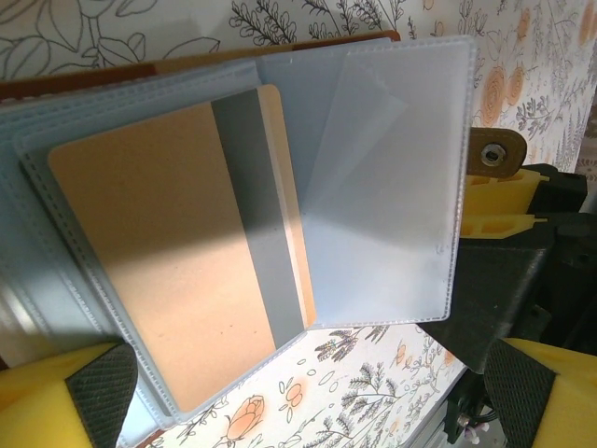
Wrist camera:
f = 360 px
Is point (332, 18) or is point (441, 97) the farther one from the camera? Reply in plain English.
I'd go with point (332, 18).
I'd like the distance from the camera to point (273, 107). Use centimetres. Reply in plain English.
About 9.7cm.
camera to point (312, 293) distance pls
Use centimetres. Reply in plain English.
About 12.9cm.
